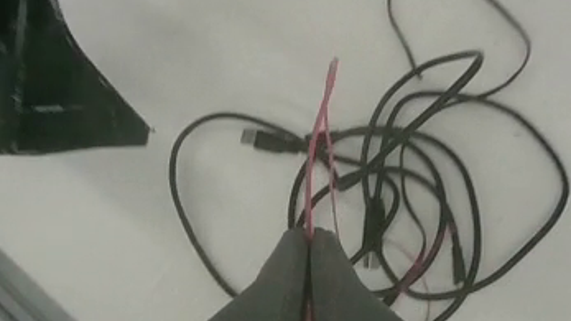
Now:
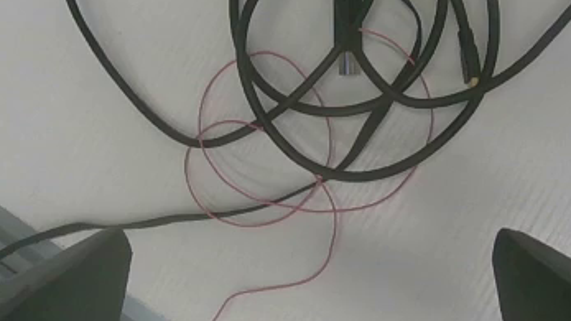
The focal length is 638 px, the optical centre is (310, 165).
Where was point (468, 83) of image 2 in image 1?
[456, 285]
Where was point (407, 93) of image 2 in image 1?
[411, 287]
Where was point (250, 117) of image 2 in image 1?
hidden
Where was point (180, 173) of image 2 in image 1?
out of view
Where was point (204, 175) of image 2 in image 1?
out of view
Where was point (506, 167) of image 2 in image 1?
out of view
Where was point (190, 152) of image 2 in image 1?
hidden
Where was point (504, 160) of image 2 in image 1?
out of view
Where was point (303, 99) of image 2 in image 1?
hidden
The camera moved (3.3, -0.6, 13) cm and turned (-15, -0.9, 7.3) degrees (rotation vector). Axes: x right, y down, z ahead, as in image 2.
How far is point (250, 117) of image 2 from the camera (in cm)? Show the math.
Match in image 1: hidden, so can't triangulate
Depth ≈ 36.2 cm
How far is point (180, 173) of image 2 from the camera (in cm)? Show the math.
Match in image 1: out of view, so can't triangulate
Depth ≈ 36.6 cm
